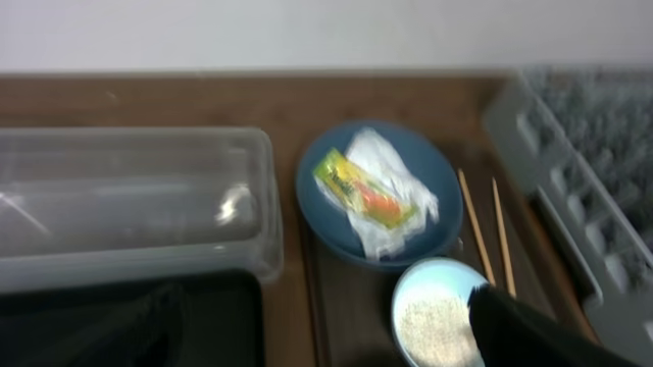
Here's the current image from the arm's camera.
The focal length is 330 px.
1. Right or left: which way to slide the gripper toward the brown tray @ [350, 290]?
right
2. How far past the fingertips, in the pointing direction, is the brown tray?
around 0.211 metres
